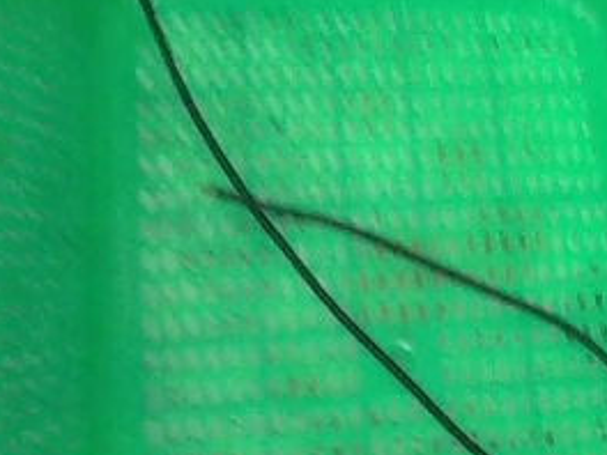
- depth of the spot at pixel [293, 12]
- approximately 35.1 centimeters
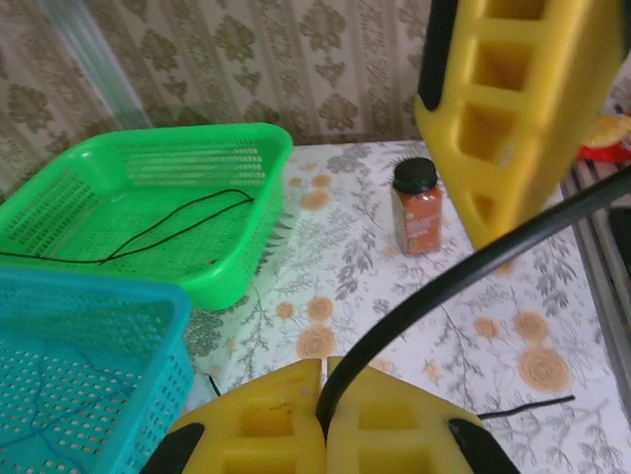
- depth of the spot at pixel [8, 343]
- approximately 45.6 centimeters
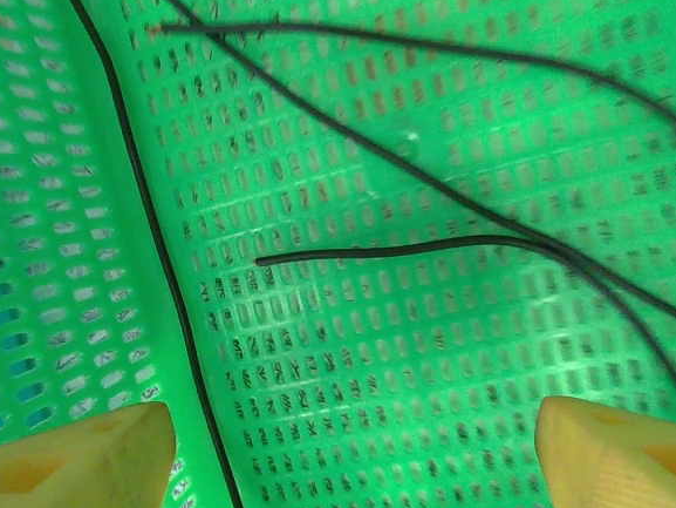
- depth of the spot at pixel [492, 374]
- approximately 15.8 centimeters
